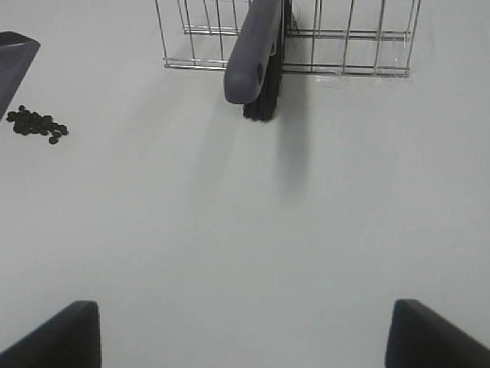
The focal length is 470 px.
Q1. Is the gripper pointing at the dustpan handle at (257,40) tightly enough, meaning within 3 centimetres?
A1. no

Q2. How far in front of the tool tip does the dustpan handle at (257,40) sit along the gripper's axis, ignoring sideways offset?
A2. 294 millimetres

